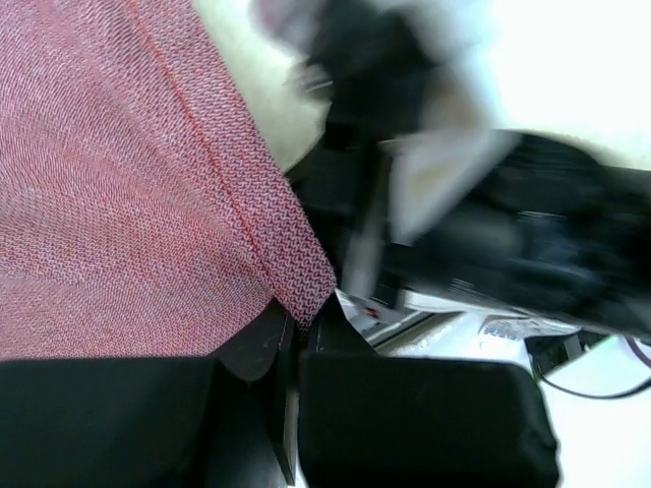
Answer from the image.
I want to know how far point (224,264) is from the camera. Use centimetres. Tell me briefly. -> The range from the camera to point (224,264) is 12.9 centimetres.
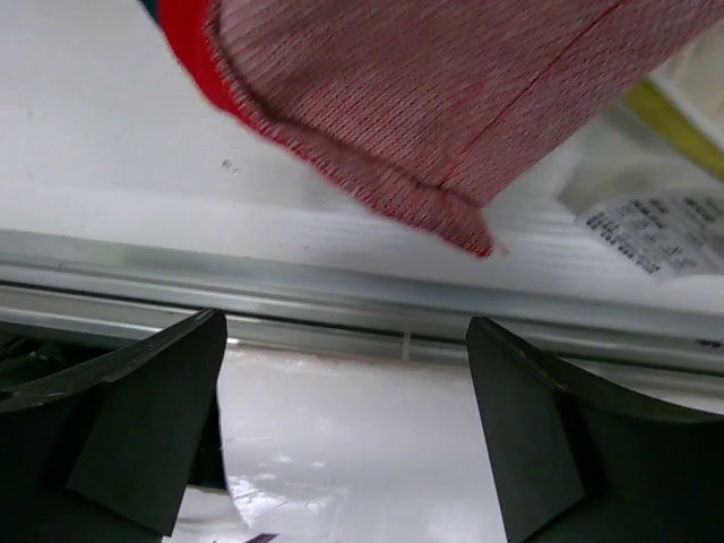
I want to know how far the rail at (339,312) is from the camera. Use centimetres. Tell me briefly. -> The range from the camera to the rail at (339,312) is 21.9 centimetres.
